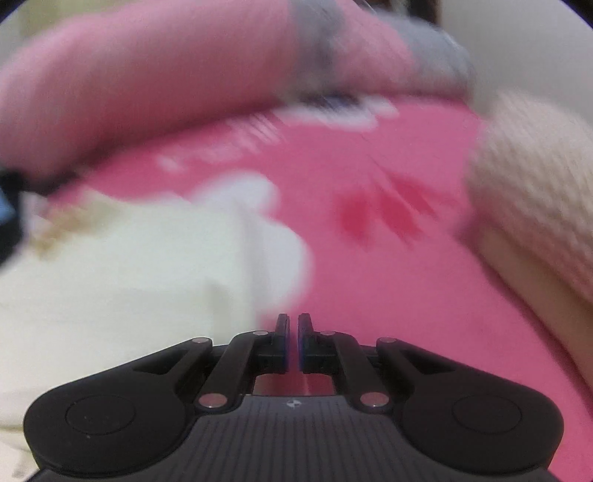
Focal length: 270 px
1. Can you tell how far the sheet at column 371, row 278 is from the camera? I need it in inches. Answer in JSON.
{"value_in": 7.5}
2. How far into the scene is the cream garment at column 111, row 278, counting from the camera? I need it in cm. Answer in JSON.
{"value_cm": 17.8}
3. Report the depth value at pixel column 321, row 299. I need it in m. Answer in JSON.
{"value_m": 0.182}
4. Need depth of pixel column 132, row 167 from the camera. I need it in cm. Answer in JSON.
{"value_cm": 34.9}
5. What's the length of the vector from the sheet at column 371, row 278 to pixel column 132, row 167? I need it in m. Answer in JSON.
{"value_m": 0.366}
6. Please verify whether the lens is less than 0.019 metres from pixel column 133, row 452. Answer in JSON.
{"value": false}
